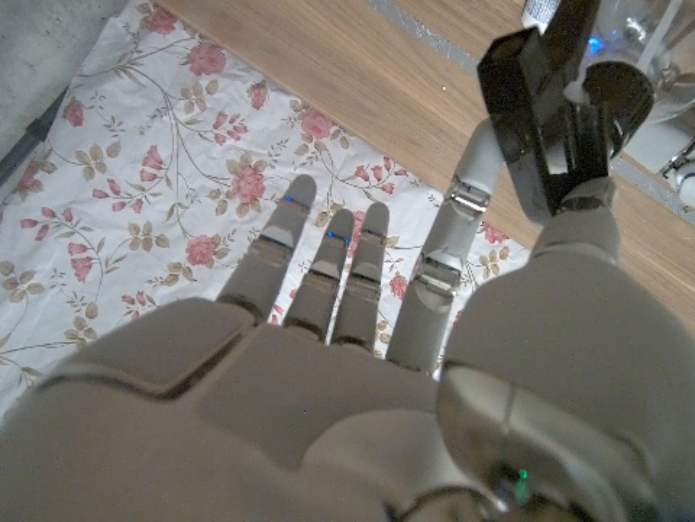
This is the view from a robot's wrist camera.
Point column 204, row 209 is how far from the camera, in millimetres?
The camera is 569 mm from point column 204, row 209.
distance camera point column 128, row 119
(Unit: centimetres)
Its depth is about 56.3 cm.
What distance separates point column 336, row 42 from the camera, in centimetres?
Point column 336, row 42 sits about 40.7 cm away.
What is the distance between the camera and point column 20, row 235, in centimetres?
The camera is 53.7 cm from point column 20, row 235.
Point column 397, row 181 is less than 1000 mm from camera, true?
yes
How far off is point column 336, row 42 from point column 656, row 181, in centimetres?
Roughly 38.5 cm in a straight line.
